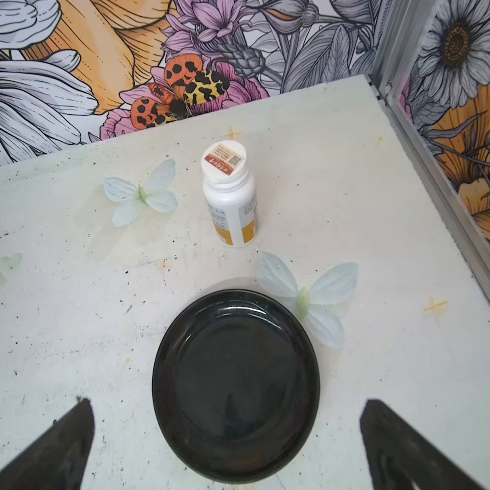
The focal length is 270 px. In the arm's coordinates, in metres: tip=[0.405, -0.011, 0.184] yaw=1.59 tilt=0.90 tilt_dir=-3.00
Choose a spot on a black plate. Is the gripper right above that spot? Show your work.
Black plate: pixel (237, 376)
Going straight down, the gripper lands at: (254, 401)
Offset right in the image: about -0.016 m
Offset up in the image: about 0.020 m
Image right, in the arm's axes = (cos(yaw), sin(yaw)) = (cos(1.59), sin(1.59)) = (-0.019, 1.000)
Image up, in the arm's axes = (-sin(yaw), cos(yaw)) = (-1.000, -0.019)
Move = offset right * image right + offset up * image up = -0.016 * (-0.019, 1.000) + 0.020 * (-1.000, -0.019) = (-0.020, -0.016) m
Goal = tip + move = (0.405, -0.011) + (-0.020, -0.016) = (0.385, -0.027) m
Distance to move = sqrt((-0.020)^2 + (-0.016)^2) = 0.026 m
Lined up (within 0.02 m)? 0.026 >= 0.02, so no
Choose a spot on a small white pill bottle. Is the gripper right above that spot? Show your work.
Small white pill bottle: pixel (229, 181)
Going straight down, the gripper lands at: (254, 401)
Offset right in the image: about -0.009 m
Offset up in the image: about 0.155 m
Image right, in the arm's axes = (cos(yaw), sin(yaw)) = (cos(1.59), sin(1.59)) = (-0.019, 1.000)
Image up, in the arm's axes = (-sin(yaw), cos(yaw)) = (-1.000, -0.019)
Move = offset right * image right + offset up * image up = -0.009 * (-0.019, 1.000) + 0.155 * (-1.000, -0.019) = (-0.155, -0.012) m
Goal = tip + move = (0.405, -0.011) + (-0.155, -0.012) = (0.250, -0.023) m
Distance to move = sqrt((-0.155)^2 + (-0.012)^2) = 0.155 m
Lined up (within 0.02 m)? 0.155 >= 0.02, so no
